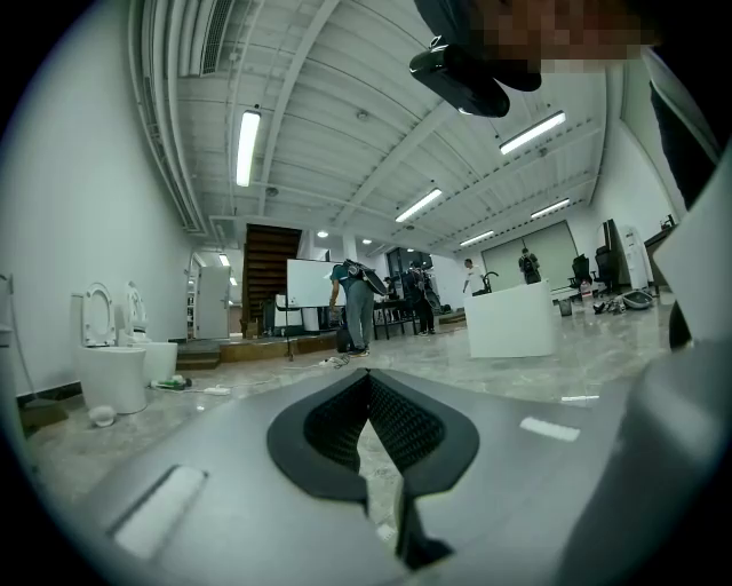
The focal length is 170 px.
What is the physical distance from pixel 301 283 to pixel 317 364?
145.5 cm

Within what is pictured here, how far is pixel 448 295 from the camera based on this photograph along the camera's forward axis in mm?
6119

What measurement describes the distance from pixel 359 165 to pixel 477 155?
2010 millimetres

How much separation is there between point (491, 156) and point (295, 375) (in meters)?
4.311

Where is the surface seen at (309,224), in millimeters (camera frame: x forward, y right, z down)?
(3507, -1303, -1359)

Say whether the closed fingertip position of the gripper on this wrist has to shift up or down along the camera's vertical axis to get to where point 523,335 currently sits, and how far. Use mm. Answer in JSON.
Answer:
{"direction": "down", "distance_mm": 332}

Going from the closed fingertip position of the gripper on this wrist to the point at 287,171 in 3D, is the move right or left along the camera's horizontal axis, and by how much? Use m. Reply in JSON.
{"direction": "left", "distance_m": 1.289}

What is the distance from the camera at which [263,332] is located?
4.295 meters

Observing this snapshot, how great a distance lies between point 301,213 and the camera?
11.061ft

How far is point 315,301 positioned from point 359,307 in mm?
1049

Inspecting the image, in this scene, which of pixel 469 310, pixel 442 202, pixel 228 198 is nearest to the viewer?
pixel 469 310

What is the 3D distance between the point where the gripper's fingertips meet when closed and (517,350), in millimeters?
1592

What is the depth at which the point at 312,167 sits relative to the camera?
229.5 cm

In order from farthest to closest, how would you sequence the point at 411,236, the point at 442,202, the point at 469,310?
the point at 411,236 → the point at 442,202 → the point at 469,310

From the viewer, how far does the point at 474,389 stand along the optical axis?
0.808 m

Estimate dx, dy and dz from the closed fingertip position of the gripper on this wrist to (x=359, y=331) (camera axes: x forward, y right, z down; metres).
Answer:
(2.191, -0.137, 0.554)

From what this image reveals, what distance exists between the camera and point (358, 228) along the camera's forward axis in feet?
13.814

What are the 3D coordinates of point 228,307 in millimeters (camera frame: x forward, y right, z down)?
(3766, -3723, 536)

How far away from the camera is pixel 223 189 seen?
217.3cm

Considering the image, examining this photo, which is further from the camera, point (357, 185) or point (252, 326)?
point (252, 326)

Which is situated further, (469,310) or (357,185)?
(357,185)

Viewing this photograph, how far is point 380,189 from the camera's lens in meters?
3.019

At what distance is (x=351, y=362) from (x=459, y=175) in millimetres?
3659

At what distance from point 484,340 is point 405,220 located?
3529mm

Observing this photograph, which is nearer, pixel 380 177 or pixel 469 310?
pixel 469 310

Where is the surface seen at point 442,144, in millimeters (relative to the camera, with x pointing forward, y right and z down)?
(2036, 1105, -2160)

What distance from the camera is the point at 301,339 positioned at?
2933 millimetres
